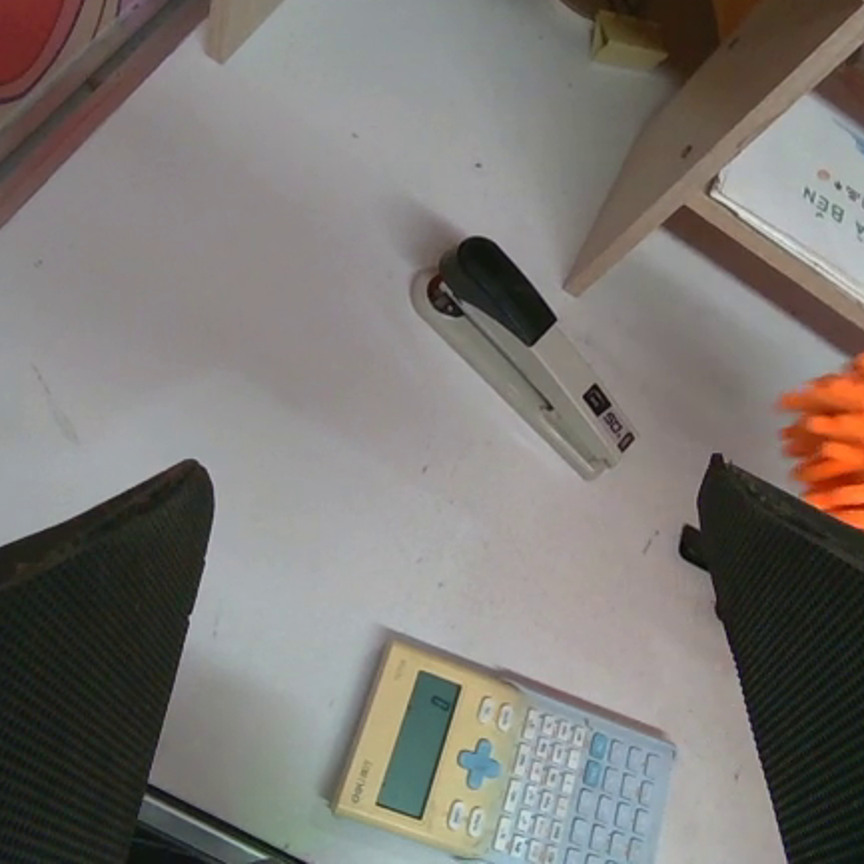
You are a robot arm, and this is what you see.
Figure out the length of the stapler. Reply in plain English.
close to 0.143m

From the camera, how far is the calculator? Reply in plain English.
0.362m or so.

